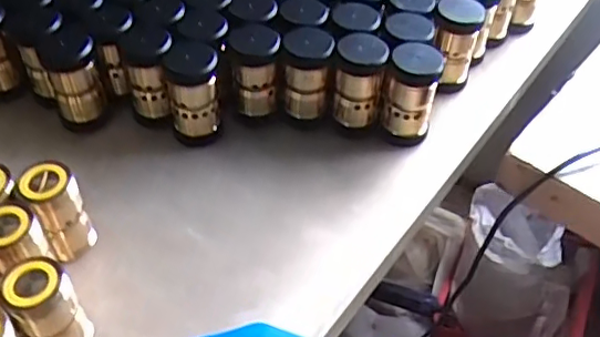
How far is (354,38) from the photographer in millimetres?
515

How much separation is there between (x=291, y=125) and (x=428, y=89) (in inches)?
5.15

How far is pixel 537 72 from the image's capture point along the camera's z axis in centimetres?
61.7

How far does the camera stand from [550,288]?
111.7cm

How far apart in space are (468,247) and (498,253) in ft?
0.280

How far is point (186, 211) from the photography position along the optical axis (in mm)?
504

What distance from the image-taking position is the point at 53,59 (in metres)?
0.502

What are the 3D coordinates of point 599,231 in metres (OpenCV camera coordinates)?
(0.258, 0.054, 0.532)

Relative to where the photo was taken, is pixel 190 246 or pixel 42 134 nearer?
pixel 190 246

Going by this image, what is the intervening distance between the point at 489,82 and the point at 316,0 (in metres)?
0.211

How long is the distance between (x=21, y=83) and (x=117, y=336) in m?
0.279

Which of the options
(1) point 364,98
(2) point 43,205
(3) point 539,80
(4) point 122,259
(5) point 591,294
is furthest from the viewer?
(5) point 591,294

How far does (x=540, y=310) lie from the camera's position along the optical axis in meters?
1.098

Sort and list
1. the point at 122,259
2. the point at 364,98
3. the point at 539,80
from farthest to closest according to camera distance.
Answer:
the point at 539,80
the point at 364,98
the point at 122,259

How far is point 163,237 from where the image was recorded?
19.28 inches

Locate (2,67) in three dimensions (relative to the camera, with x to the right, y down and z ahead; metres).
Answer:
(-0.271, -0.092, 0.564)

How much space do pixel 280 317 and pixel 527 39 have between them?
16.13 inches

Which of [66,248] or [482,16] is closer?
[66,248]

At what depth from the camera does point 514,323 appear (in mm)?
1075

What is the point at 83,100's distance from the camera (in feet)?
1.785

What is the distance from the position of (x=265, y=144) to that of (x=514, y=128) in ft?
1.022

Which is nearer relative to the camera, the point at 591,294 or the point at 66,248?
the point at 66,248

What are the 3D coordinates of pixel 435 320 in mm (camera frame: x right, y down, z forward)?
(235, 264, 1074)
